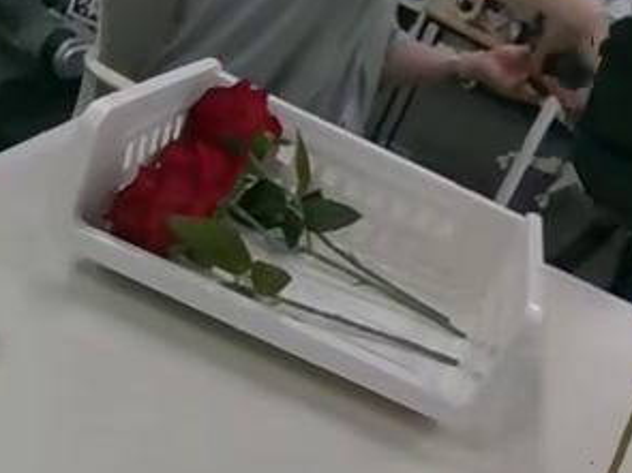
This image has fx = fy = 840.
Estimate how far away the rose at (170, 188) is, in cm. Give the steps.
Physical span ≈ 5.3 cm
Opposite edges: (149, 165), (197, 216)
Apparent span = √((197 − 149)² + (216 − 165)²) = 70 px
Distance = focal length × physical span ÷ apparent span = 840 × 5.3 ÷ 70 = 63.6 cm
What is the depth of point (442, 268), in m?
0.863
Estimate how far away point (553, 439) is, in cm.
72.5
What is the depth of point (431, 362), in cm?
73.1
